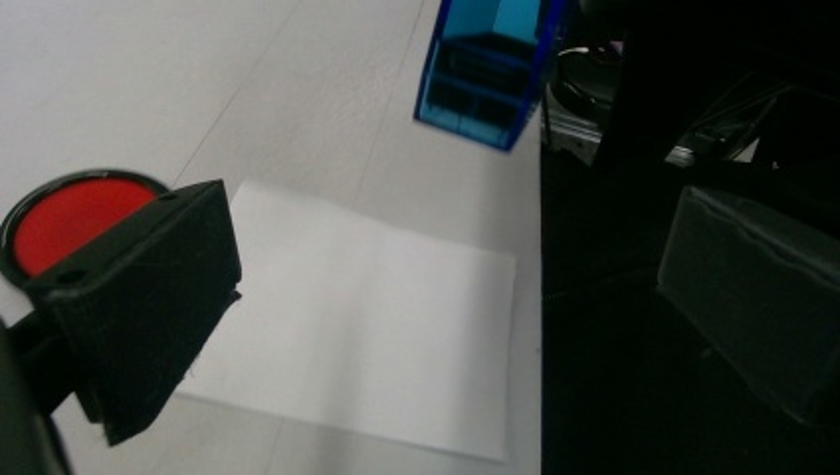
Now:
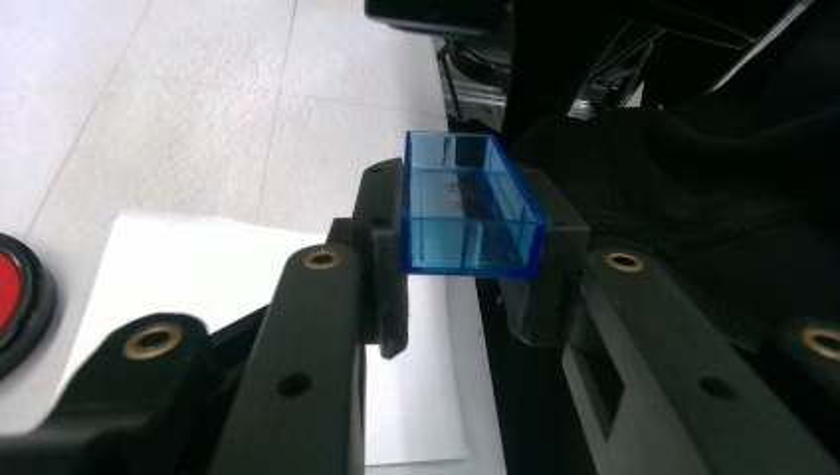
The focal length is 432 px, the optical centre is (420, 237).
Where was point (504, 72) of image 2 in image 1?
[604, 108]
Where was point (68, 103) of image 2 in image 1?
[219, 84]
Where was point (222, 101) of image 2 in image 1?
[340, 99]
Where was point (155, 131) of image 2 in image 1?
[282, 116]
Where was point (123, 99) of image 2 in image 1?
[261, 86]
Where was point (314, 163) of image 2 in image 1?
[410, 165]
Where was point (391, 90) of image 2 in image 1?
hidden
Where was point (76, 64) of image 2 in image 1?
[230, 52]
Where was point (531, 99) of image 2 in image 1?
[628, 138]
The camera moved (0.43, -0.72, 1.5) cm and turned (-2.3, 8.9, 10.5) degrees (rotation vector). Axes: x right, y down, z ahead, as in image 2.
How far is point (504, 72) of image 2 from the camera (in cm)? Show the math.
In image 1: (604, 108)
Lens distortion: small
Without the rotation = (604, 108) rotated by (2.3, -8.9, -10.5) degrees = (505, 71)
Parallax in x = 505 − 504 = 1 px, too small to triangulate
Estimated depth ≈ 80.2 cm
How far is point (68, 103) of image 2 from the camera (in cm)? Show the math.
In image 1: (219, 84)
Lens distortion: small
Without the rotation = (219, 84) rotated by (2.3, -8.9, -10.5) degrees = (97, 99)
Parallax in x = 97 − 68 = 29 px
Pixels from centre = 97 − 420 = -323 px
Depth = (focal length × move right − pixels from centre × move ahead) / parallax = (432 × 0.43 − (-323) × 1.5) / 29 = (185.76 − (-484.5)) / 29 = 670.26 / 29 = 23.1 cm
